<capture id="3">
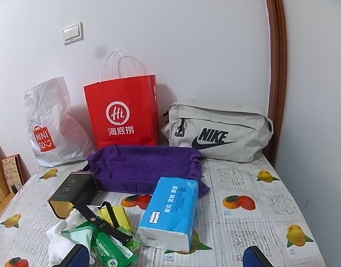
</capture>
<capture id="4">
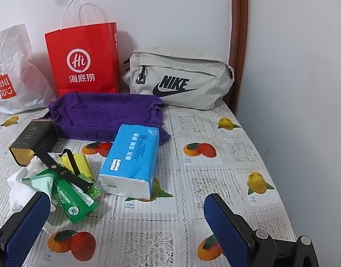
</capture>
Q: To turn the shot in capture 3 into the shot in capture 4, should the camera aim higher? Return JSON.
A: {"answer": "no"}
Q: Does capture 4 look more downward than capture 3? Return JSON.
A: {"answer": "yes"}
